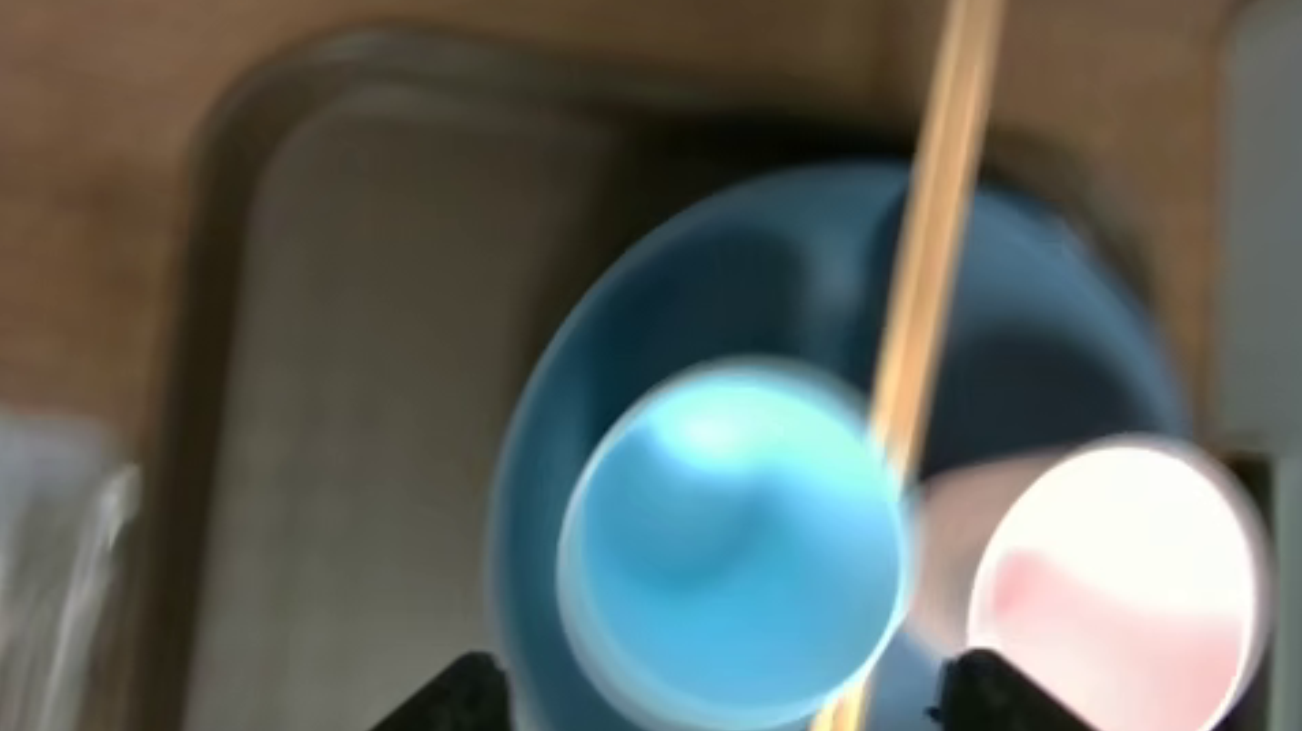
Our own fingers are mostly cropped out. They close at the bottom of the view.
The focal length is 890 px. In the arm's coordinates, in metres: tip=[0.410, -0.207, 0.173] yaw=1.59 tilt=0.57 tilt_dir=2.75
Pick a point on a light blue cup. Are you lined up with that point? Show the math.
Light blue cup: pixel (732, 574)
Spot straight below the gripper: (603, 569)
Offset right in the image ≈ 0.037 m
Offset up in the image ≈ -0.007 m
Image right, in the arm's axes = (cos(yaw), sin(yaw)) = (cos(1.59), sin(1.59)) = (-0.019, 1.000)
Image up, in the arm's axes = (-sin(yaw), cos(yaw)) = (-1.000, -0.019)
Move = offset right × image right + offset up × image up = 0.037 × (-0.019, 1.000) + (-0.007) × (-1.000, -0.019) = (0.006, 0.037) m
Goal = tip + move = (0.410, -0.207) + (0.006, 0.037) = (0.416, -0.170) m
Distance to move = √(0.006² + 0.037²) = 0.037 m
Lined up (within 0.02 m)? 0.037 ≥ 0.02, so no
